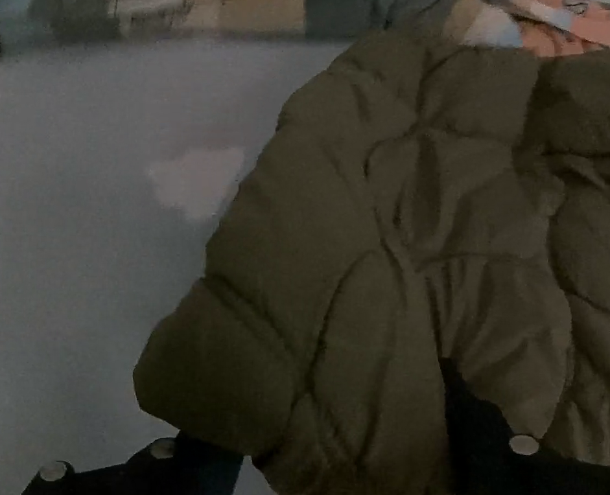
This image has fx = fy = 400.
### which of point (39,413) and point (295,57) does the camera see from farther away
point (295,57)

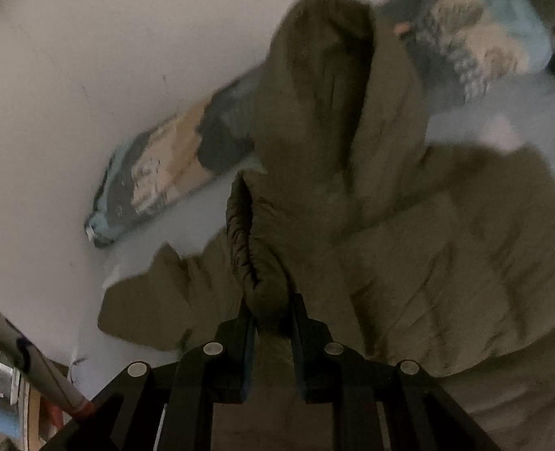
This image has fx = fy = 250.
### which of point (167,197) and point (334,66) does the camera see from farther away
point (167,197)

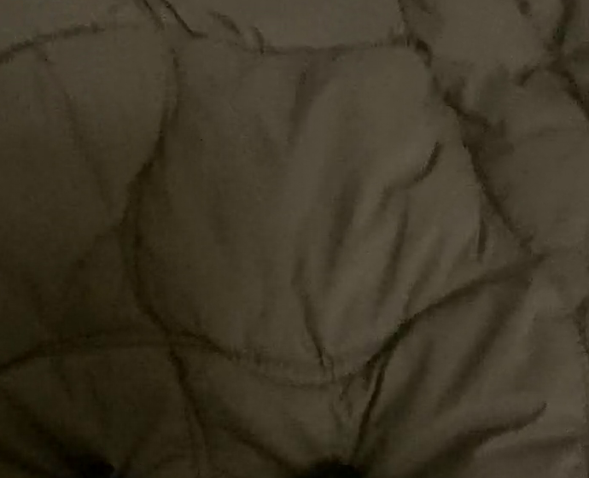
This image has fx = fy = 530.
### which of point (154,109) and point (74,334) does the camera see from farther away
point (154,109)

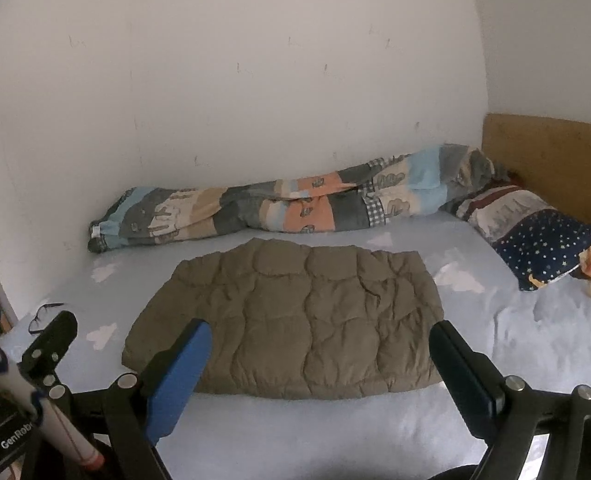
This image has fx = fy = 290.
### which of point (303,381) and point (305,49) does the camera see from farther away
point (305,49)

